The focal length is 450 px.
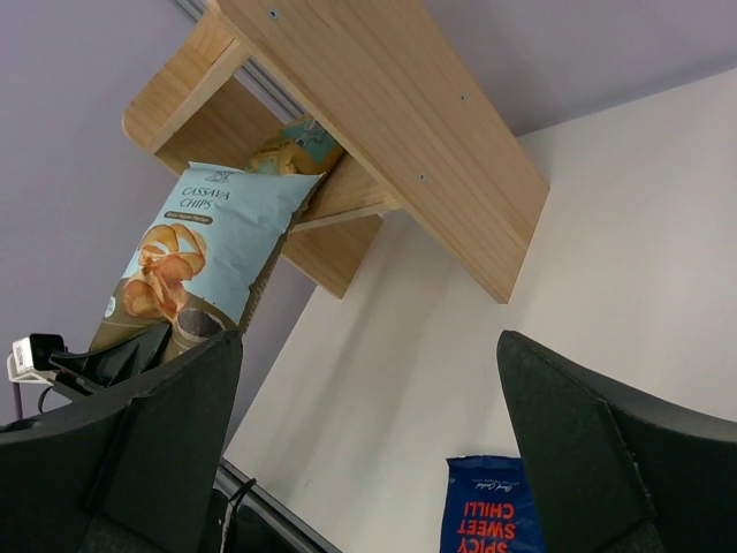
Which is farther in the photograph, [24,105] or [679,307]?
[24,105]

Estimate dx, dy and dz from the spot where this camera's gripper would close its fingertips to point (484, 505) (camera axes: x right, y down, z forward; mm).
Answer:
(108, 195, 279)

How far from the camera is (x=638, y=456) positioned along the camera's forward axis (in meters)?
0.070

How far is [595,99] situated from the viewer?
26.71 inches

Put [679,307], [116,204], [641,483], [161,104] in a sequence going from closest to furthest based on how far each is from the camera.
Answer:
1. [641,483]
2. [679,307]
3. [161,104]
4. [116,204]

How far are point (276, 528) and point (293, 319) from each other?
0.461 meters

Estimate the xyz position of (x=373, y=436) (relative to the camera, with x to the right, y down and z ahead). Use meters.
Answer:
(0.001, 0.212, 0.617)

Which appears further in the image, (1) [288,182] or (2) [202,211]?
(1) [288,182]

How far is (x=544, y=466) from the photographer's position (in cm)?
10.9

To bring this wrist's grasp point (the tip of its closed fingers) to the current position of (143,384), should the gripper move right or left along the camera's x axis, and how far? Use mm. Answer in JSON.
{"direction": "left", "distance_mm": 48}

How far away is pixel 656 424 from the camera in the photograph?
0.070 m

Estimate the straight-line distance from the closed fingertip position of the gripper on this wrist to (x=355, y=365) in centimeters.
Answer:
60.0

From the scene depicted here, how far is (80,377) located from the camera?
0.438m

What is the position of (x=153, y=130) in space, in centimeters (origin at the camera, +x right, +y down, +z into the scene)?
(-33.1, -22.7, 67.4)

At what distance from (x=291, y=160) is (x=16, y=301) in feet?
1.636

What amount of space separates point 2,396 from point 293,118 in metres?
0.729

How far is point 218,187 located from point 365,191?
0.597 ft

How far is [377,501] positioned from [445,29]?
0.681 metres

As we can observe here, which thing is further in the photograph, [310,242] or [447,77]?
[310,242]

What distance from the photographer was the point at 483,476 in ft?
1.495

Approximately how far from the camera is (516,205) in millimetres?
600

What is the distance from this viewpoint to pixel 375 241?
925 mm

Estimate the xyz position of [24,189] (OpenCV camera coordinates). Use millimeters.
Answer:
(-554, -146, 709)

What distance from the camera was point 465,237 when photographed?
538mm

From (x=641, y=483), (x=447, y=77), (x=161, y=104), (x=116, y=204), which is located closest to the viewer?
(x=641, y=483)

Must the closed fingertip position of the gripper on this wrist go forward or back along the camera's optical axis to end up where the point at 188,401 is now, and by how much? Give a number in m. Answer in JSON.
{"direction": "back", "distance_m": 0.043}

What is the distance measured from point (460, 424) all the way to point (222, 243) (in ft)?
1.100
